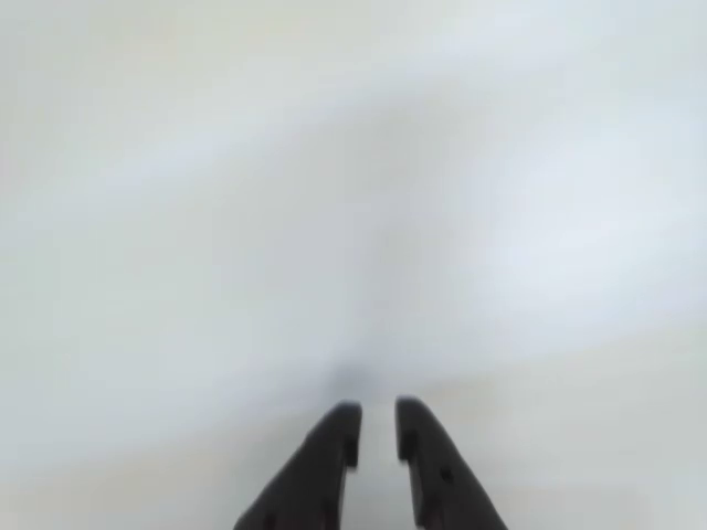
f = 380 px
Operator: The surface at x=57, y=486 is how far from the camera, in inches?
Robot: 6.1 in
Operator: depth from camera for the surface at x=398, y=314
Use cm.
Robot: 13.6 cm
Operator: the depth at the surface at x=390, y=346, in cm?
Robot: 13.5 cm
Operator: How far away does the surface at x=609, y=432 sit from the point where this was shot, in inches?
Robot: 4.7 in
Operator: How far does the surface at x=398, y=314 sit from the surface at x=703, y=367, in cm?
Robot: 9.3 cm
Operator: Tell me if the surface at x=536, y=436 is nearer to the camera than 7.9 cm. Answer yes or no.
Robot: No
